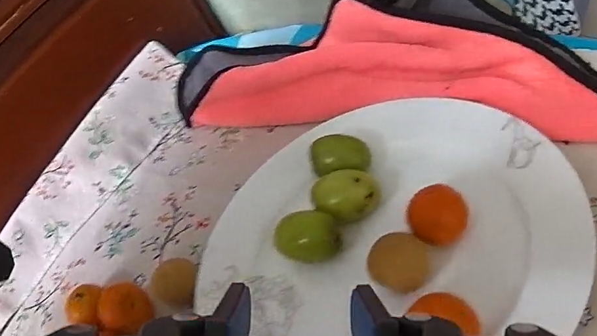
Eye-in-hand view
the kiwi at (398,261) how wide
[mm]
=> Close to 29 mm.
Determine whether the mandarin at (437,213) or the folded towel at (409,79) is closer to the camera.
=> The nearer one is the mandarin.
what is distance between the folded towel at (409,79) and the plate at (552,265)
[mm]
=> Around 159 mm.
